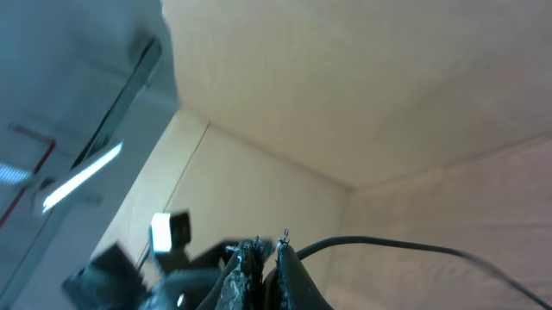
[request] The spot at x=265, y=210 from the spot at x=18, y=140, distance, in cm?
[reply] 309cm
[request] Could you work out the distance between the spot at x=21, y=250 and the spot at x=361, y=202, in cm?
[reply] 332cm
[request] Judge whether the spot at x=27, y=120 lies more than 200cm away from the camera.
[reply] yes
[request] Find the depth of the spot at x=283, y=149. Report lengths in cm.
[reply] 107cm
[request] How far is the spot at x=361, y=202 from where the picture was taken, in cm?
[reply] 105cm
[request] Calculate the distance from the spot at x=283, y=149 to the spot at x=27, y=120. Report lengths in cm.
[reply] 324cm
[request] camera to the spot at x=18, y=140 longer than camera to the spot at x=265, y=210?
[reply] yes
